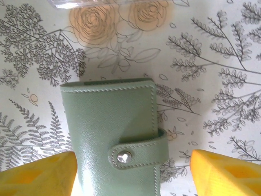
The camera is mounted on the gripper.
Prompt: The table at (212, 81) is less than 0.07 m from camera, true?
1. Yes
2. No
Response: 2. No

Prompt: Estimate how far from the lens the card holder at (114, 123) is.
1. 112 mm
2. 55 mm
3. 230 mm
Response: 1. 112 mm

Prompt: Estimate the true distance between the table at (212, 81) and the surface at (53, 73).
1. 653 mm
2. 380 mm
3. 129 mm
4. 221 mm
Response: 3. 129 mm

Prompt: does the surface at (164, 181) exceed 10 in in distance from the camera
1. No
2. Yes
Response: 1. No

